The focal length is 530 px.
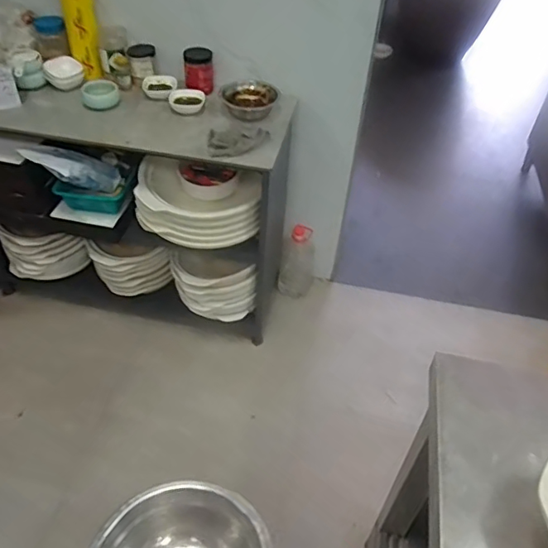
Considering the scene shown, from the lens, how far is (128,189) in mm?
1644

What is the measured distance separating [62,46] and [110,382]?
3.646 feet

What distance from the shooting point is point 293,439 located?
172.1cm

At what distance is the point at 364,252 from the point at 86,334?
1130 mm

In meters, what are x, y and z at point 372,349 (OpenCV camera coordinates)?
(0.360, 0.273, 1.941)

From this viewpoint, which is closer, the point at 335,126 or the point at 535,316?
the point at 335,126

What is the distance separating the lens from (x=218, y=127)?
144.3 cm

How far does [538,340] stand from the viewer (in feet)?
6.52

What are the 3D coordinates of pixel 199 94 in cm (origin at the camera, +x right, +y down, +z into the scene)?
(-22.2, -53.9, 156.3)

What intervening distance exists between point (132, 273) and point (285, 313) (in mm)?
585

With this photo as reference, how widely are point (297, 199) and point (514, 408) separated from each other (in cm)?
119.8

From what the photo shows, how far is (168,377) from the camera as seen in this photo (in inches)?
73.24

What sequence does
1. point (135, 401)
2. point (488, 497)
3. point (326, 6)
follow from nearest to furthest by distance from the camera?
point (488, 497), point (326, 6), point (135, 401)

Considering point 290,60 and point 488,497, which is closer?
point 488,497

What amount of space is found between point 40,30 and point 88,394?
1.17 metres

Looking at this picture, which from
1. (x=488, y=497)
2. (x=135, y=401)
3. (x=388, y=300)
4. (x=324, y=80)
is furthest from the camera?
(x=388, y=300)

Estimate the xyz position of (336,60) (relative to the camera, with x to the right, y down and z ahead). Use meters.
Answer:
(0.189, -0.646, 1.568)

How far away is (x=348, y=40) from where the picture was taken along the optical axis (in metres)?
1.52

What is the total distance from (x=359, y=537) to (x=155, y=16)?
5.219 feet

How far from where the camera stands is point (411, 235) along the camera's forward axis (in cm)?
235.4

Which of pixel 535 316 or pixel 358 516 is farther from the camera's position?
pixel 535 316

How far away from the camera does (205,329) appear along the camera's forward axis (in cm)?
194.7

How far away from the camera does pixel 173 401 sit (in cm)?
182.1
